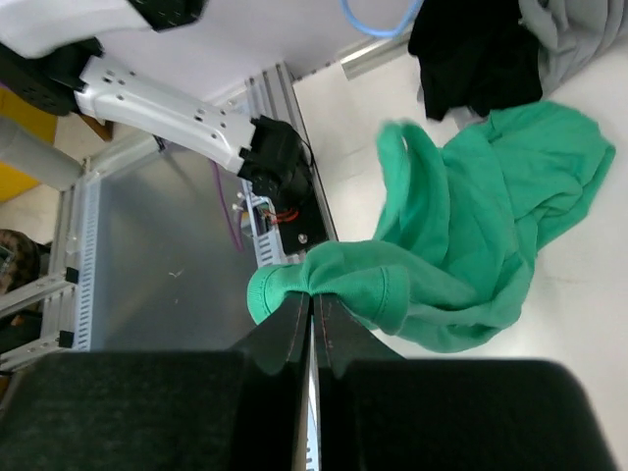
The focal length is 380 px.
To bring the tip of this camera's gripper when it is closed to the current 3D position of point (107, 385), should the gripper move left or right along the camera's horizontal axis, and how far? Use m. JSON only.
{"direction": "left", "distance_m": 0.017}

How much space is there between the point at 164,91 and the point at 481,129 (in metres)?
0.405

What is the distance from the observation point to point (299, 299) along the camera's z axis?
0.116 metres

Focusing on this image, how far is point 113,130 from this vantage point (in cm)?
215.4

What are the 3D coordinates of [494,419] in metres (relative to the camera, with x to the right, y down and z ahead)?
(0.015, 0.015, 0.031)

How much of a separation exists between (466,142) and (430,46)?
138mm

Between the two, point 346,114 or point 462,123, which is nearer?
point 462,123

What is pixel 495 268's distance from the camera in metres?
0.388

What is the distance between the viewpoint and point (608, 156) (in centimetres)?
43.0

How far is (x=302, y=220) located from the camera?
57.4 centimetres

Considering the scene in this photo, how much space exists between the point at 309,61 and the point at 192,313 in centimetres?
52.9

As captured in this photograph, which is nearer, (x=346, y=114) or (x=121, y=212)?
(x=346, y=114)

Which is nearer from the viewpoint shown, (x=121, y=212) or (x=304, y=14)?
(x=304, y=14)

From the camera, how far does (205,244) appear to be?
64.3cm

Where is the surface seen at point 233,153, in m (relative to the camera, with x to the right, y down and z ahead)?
(-0.099, -0.105, 0.462)

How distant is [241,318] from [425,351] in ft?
0.865

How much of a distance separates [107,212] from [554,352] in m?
0.793

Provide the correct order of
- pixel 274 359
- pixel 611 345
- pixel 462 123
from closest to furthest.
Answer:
pixel 274 359 < pixel 611 345 < pixel 462 123

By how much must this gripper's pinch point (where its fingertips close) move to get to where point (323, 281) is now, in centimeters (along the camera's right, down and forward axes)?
(0.4, -0.4, -1.9)

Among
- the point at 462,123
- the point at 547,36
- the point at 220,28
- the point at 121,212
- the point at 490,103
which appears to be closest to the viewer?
the point at 547,36

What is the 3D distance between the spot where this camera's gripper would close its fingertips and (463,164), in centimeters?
36.3

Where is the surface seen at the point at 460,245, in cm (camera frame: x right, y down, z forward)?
(15.8, 0.6, 41.4)

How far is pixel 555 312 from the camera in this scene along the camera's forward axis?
1.376ft

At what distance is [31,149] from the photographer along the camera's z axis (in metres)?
0.772

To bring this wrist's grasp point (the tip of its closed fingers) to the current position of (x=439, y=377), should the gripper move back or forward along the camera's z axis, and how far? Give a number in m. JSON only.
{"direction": "back", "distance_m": 0.116}

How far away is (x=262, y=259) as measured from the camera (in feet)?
1.930

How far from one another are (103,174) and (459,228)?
75.1 cm
